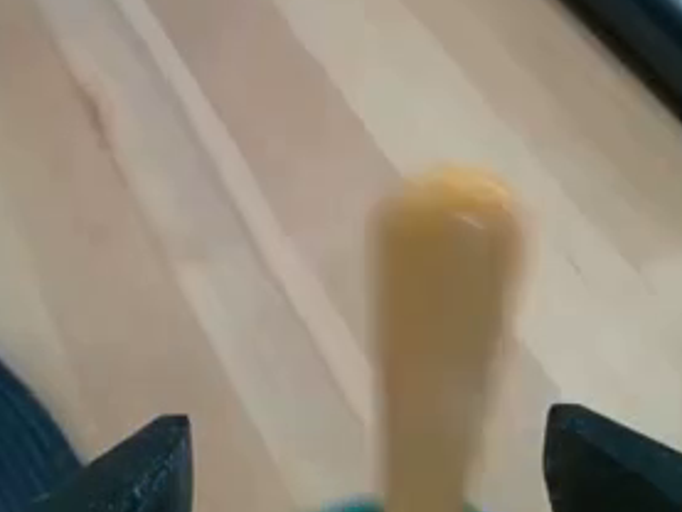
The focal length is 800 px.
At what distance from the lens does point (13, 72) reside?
1.163ft

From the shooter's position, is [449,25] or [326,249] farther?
[449,25]

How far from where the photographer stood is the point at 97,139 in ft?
1.091

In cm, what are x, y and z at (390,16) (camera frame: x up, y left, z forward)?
(10.1, -2.0, 35.1)

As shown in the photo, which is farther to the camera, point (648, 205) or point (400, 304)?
point (648, 205)

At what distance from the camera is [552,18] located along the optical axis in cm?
34.2

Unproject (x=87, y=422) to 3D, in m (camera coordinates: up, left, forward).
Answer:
(-0.059, 0.090, 0.272)

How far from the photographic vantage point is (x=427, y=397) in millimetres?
121

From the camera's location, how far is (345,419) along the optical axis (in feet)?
0.877

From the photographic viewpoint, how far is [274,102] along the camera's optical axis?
334mm

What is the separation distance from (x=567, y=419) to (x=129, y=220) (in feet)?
0.794

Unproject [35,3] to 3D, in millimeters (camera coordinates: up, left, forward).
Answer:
(118, 144, 374)

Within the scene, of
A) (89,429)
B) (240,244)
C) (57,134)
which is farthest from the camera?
(57,134)

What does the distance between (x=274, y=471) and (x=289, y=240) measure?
8.8 centimetres

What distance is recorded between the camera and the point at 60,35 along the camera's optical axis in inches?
14.28

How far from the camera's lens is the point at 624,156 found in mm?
308

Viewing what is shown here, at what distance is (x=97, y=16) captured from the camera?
1.203 ft

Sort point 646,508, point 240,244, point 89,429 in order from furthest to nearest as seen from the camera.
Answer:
point 240,244 > point 89,429 > point 646,508

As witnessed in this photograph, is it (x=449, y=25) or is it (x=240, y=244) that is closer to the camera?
(x=240, y=244)

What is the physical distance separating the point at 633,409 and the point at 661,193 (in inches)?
3.28

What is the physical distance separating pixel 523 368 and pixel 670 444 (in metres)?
0.051

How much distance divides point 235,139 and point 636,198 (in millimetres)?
154

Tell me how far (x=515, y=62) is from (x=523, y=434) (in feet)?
0.503
